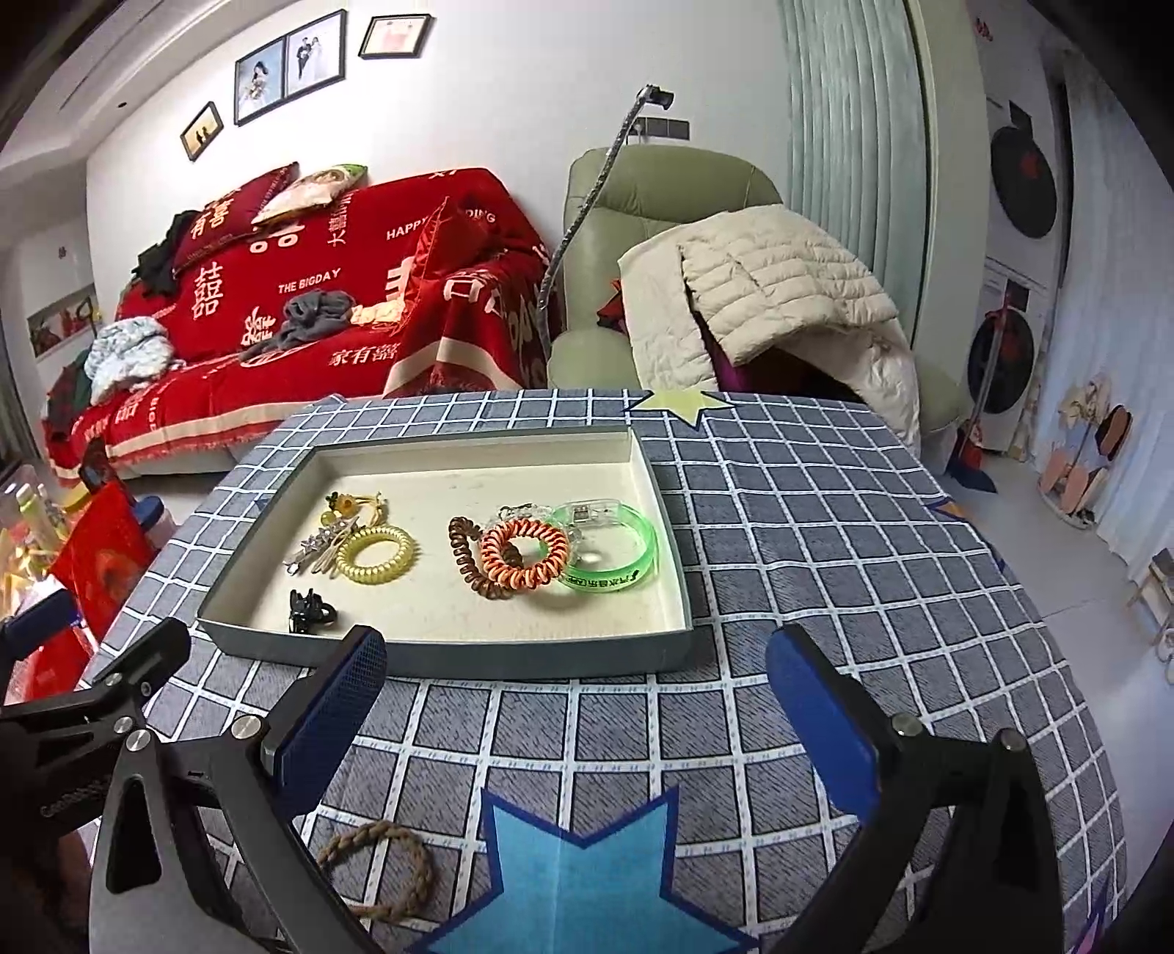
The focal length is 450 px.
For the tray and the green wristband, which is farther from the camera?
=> the green wristband
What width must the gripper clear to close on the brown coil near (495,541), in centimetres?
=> about 5.0 centimetres
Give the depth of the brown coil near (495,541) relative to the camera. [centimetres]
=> about 25.8 centimetres
